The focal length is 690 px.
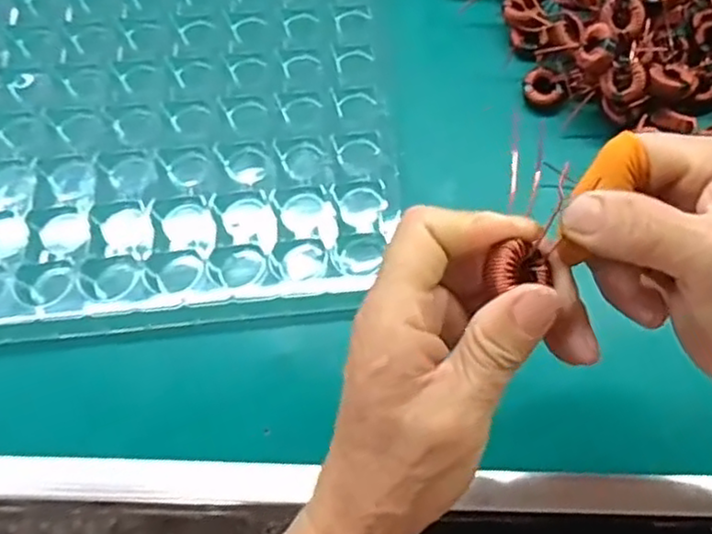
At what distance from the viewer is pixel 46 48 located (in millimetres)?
478

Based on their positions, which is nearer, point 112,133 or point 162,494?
point 162,494

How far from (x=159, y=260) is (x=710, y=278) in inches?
11.72

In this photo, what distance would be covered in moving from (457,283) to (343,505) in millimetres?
89

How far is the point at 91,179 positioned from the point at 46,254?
5.1cm

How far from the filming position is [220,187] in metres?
0.425

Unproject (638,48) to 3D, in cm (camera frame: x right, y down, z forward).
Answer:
(17.3, -13.4, 39.0)

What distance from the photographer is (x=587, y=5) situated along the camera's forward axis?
40.5 centimetres

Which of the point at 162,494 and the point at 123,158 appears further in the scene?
the point at 123,158

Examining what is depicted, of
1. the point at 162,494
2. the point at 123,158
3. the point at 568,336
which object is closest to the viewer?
the point at 568,336

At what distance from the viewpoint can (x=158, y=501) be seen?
0.379m

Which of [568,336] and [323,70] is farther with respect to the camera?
[323,70]

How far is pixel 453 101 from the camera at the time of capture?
43.5 cm

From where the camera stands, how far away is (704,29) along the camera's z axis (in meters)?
0.401

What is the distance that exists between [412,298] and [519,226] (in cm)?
4.5

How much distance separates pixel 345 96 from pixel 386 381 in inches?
10.18

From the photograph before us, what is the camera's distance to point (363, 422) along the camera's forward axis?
238mm

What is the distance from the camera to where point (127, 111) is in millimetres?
455

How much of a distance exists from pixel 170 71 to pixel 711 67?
0.344 metres

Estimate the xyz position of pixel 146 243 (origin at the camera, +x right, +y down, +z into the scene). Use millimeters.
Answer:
(-112, -14, 414)

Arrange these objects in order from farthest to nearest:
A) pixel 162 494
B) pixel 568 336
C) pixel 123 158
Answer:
pixel 123 158, pixel 162 494, pixel 568 336

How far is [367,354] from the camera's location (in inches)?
9.17

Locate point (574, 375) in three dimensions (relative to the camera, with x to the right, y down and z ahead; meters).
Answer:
(0.123, 0.061, 0.371)
